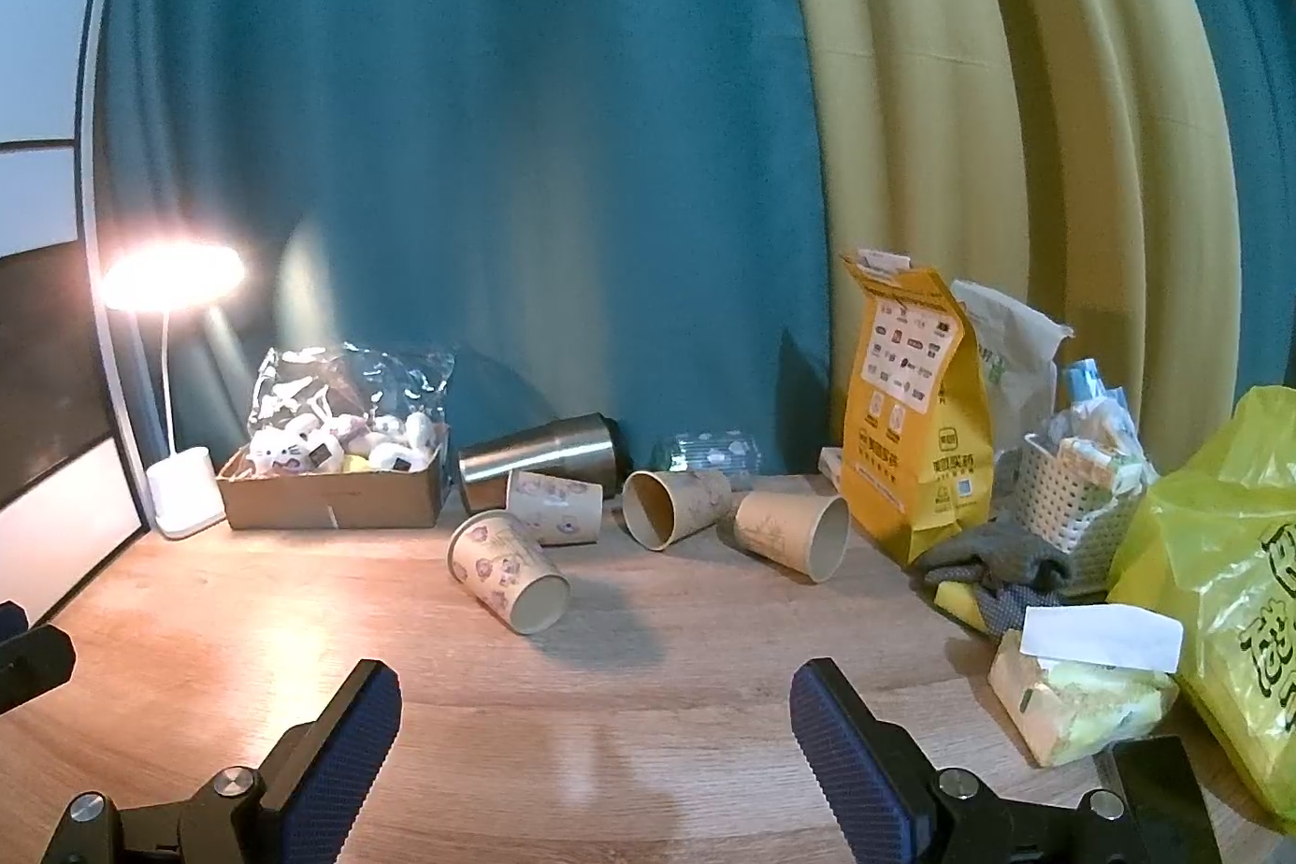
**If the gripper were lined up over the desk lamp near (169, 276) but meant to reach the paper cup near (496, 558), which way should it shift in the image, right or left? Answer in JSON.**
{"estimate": "right"}

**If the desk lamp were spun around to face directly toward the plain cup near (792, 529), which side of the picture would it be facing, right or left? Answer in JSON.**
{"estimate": "right"}

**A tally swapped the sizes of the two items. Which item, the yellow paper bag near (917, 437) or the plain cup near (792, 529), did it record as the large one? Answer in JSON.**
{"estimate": "the plain cup"}

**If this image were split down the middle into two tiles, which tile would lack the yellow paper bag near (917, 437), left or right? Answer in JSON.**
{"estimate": "left"}

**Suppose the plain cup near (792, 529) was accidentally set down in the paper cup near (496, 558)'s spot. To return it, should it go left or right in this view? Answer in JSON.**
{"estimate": "right"}

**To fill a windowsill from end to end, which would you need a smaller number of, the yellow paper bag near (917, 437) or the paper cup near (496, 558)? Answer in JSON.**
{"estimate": "the yellow paper bag"}

